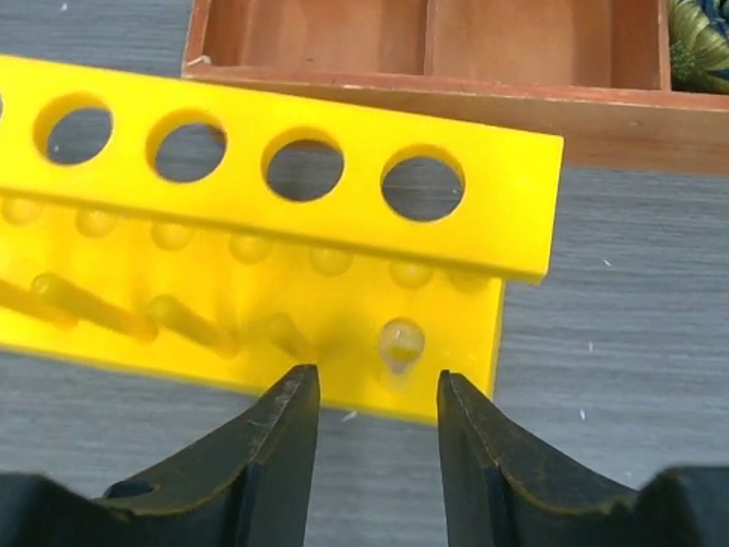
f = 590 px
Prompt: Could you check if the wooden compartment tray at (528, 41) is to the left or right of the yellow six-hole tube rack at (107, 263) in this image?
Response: right

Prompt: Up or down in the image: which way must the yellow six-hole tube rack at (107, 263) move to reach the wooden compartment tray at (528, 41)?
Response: up

